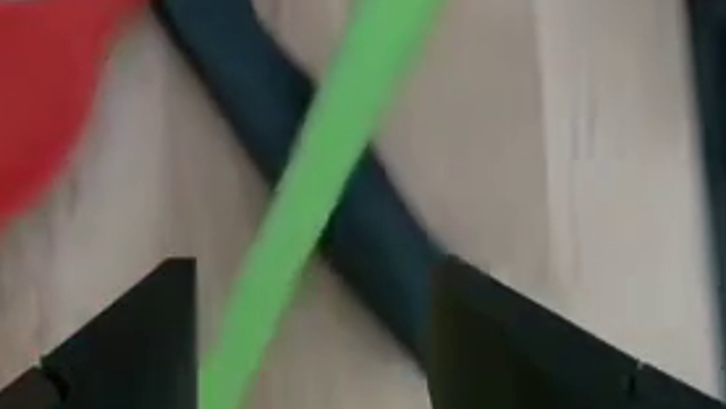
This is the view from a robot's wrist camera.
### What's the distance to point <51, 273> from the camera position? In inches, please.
6.7 in

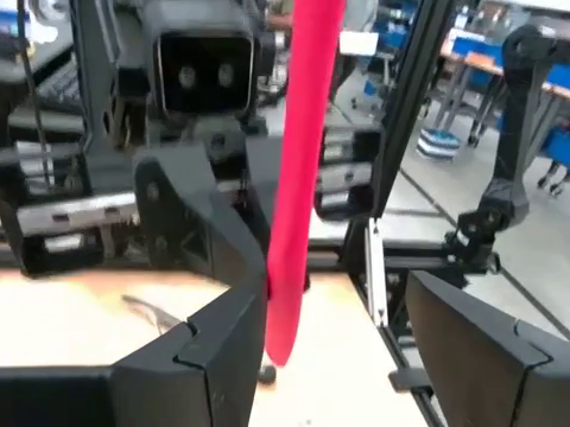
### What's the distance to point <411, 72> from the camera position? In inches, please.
18.2 in

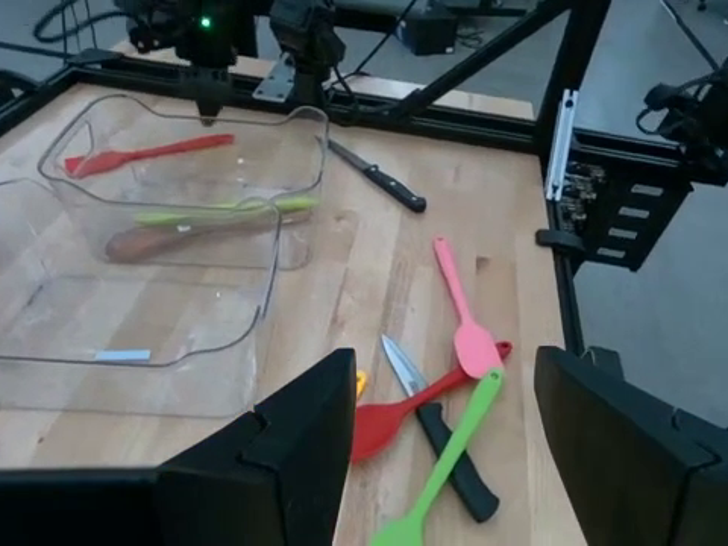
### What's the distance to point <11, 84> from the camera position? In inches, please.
28.4 in

